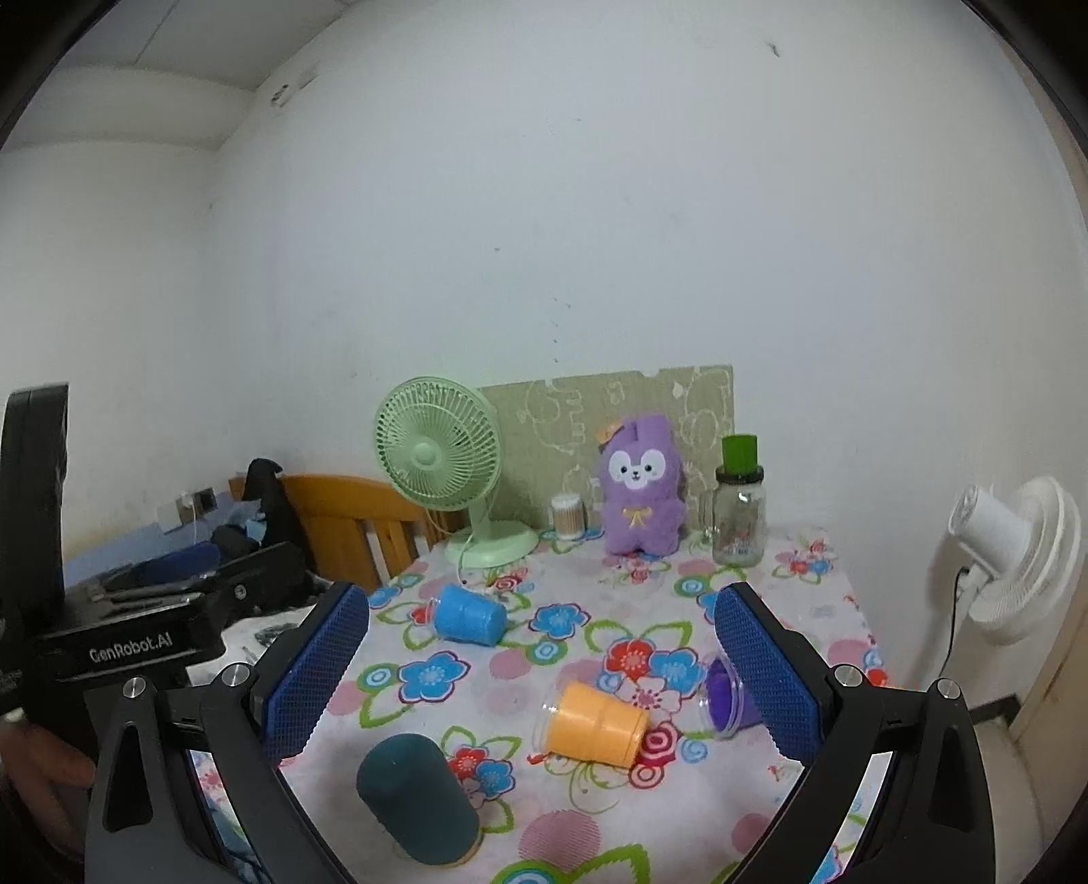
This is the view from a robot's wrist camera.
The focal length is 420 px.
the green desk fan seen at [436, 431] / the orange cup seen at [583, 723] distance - 45 centimeters
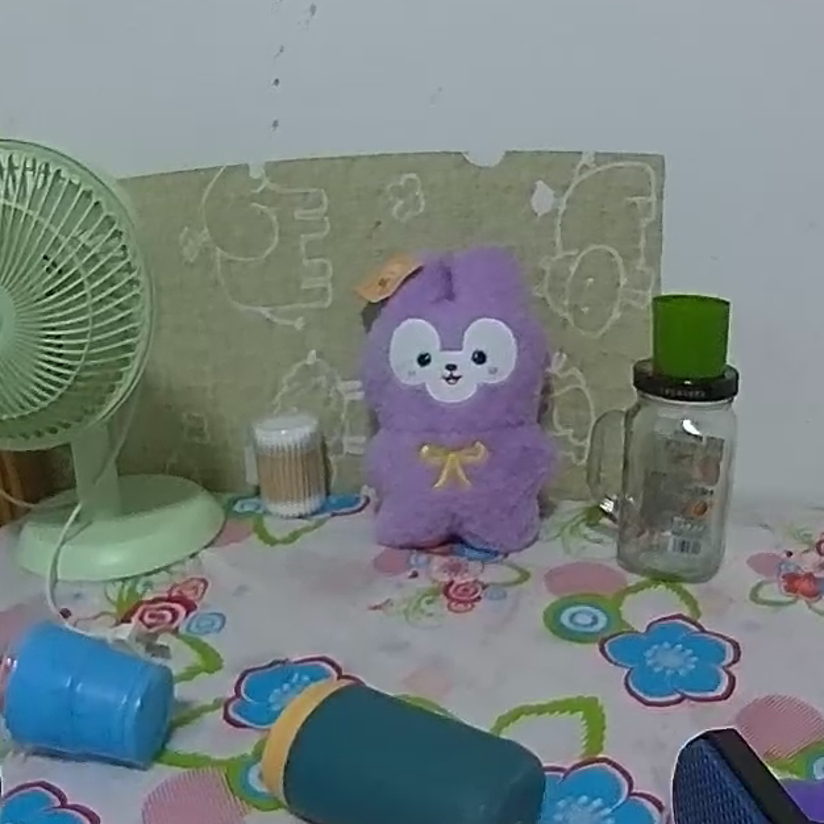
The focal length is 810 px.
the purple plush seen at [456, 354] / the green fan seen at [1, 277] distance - 31 centimeters
